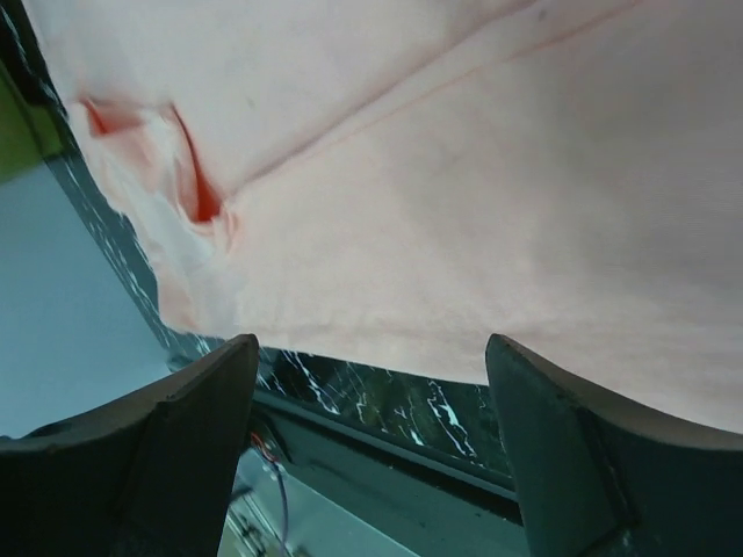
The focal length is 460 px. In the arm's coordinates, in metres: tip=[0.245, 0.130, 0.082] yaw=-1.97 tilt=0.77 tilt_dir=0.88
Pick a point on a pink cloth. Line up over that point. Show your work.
Pink cloth: pixel (380, 182)
Going straight down, the gripper lands at: (482, 256)
Error right in the image: about -0.056 m
Error up in the image: about 0.014 m
Image right, in the arm's axes = (cos(yaw), sin(yaw)) = (cos(-1.97), sin(-1.97)) = (-0.389, -0.921)
Image up, in the arm's axes = (-sin(yaw), cos(yaw)) = (0.921, -0.389)
Move = error right * image right + error up * image up = -0.056 * (-0.389, -0.921) + 0.014 * (0.921, -0.389) = (0.035, 0.046) m
Target = tip + move = (0.245, 0.130) + (0.035, 0.046) = (0.280, 0.176) m
Distance to move = sqrt(0.035^2 + 0.046^2) = 0.058 m
Lined up before moving (within 0.02 m)? 0.058 >= 0.02, so no
